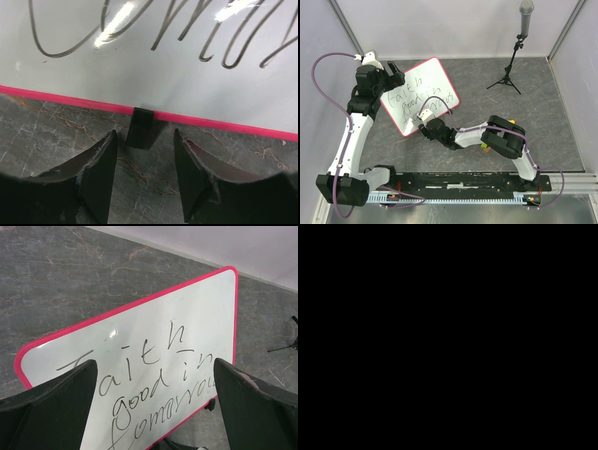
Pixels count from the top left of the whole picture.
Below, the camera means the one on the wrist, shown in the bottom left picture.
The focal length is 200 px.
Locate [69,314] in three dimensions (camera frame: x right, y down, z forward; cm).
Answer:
(-16.7, -5.1, 43.2)

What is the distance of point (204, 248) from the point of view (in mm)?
574

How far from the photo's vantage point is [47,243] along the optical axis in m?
0.463

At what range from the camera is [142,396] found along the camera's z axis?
31.5 centimetres

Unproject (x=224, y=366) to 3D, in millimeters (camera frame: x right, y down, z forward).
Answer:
(47, 17, 123)

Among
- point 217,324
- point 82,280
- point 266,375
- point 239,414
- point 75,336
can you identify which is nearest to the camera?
point 239,414

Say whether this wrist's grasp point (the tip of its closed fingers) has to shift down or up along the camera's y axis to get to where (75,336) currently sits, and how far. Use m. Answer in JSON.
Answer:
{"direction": "up", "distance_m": 0.021}

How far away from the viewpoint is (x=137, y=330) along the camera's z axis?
0.267m

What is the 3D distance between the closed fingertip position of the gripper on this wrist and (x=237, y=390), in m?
0.063

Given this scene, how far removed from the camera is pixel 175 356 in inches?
12.91

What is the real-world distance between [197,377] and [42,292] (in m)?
0.362

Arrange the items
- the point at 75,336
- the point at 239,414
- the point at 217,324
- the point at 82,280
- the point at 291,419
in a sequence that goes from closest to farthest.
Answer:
the point at 291,419 → the point at 239,414 → the point at 75,336 → the point at 217,324 → the point at 82,280

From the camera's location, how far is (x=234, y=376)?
0.349ft

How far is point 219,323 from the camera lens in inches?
14.77

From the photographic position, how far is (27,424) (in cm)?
7.0

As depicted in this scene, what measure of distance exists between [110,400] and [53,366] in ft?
0.318

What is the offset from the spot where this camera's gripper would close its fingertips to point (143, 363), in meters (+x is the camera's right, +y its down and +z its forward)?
(-0.012, 0.017, 0.142)

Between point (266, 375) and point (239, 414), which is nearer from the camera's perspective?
point (239, 414)

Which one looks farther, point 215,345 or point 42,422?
point 215,345

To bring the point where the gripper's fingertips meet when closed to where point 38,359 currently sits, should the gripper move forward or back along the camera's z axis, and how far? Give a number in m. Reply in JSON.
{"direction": "forward", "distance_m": 0.065}

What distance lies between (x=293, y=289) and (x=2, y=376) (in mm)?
864

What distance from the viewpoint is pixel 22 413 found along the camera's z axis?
68 mm

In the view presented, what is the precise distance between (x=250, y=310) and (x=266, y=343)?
10.8 centimetres

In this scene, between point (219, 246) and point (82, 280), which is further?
point (219, 246)

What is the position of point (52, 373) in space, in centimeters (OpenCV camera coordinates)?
(-10.7, 3.9, 22.7)

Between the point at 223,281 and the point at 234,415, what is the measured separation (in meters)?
0.283

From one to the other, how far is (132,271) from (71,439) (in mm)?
459
